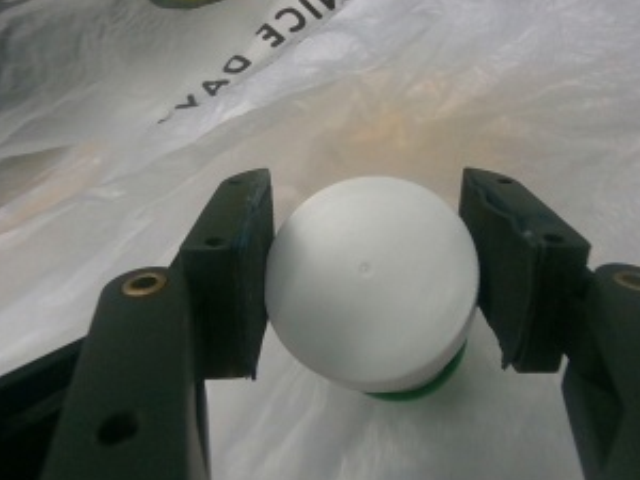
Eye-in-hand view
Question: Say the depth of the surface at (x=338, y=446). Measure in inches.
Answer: Around 5.5in

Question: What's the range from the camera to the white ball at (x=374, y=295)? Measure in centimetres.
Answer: Around 8.6cm

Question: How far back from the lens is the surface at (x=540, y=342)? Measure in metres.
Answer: Around 0.081m

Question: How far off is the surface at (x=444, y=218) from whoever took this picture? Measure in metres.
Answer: Around 0.095m

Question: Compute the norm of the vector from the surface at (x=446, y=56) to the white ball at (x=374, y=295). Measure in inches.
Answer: Around 7.7in

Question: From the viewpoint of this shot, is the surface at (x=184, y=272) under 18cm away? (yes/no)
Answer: Yes

